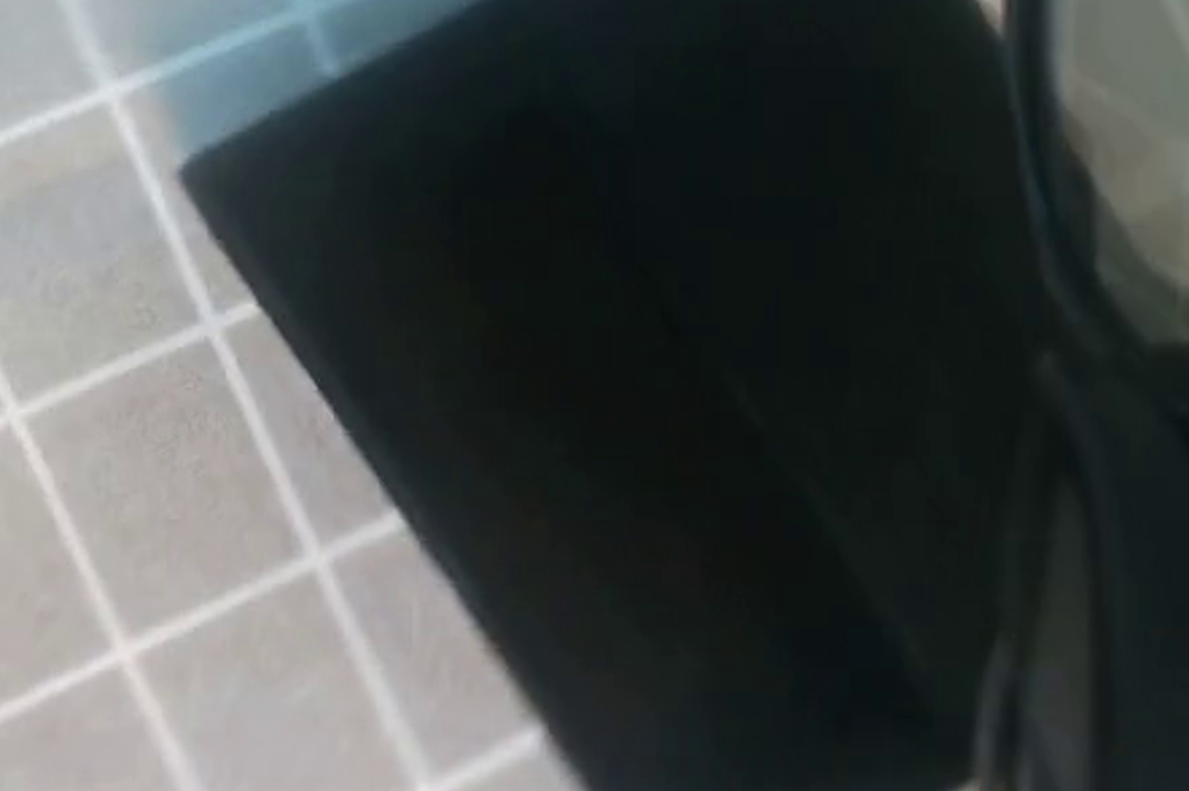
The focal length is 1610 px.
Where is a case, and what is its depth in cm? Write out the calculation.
Position in the image: (622, 372)
Edge pixels: (435, 561), (1018, 174)
Apparent size = √((1018 − 435)² + (561 − 174)²) = 700 px
Actual size ≈ 13.2 cm
Distance from the camera = focal length × actual size / apparent size = 1610 × 13.2 / 700 = 30.4 cm
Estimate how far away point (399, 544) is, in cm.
30.9
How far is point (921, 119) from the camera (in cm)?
30.8
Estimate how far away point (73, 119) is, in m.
0.31
